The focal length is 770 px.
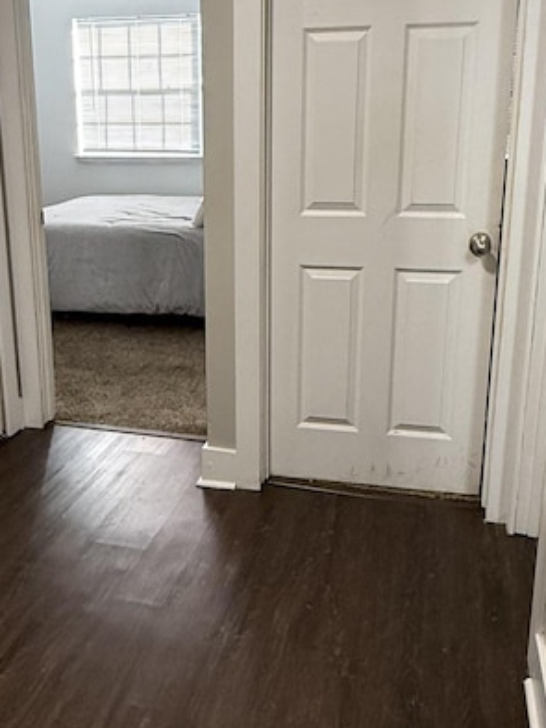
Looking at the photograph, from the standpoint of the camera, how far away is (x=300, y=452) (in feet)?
9.29

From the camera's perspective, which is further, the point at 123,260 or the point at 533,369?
the point at 123,260

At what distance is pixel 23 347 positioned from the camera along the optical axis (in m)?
3.15

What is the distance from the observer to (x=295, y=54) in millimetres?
2388

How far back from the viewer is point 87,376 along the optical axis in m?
3.80

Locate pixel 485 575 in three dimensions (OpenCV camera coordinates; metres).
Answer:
(0.61, 0.60, 2.36)

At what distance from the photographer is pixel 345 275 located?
2603 mm

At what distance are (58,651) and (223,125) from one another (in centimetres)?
162

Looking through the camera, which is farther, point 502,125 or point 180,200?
point 180,200

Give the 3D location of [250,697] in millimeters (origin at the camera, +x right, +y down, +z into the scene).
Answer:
(-59, 764, 1860)

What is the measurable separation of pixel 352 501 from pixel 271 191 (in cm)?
110

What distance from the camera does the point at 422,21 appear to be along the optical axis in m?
2.31

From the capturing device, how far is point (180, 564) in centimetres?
236

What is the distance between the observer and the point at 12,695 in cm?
183

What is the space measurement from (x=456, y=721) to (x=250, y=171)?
1.61 meters

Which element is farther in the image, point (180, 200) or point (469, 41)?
point (180, 200)

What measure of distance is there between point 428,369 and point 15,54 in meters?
1.92

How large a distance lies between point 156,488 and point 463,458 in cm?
107

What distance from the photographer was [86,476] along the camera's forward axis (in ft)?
9.36

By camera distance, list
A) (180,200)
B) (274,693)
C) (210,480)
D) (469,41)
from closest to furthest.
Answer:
(274,693) → (469,41) → (210,480) → (180,200)

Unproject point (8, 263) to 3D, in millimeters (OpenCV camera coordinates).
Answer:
(-1090, -414, 3050)

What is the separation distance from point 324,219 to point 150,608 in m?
1.32

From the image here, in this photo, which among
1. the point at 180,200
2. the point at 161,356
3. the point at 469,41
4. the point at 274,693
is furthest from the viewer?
the point at 180,200
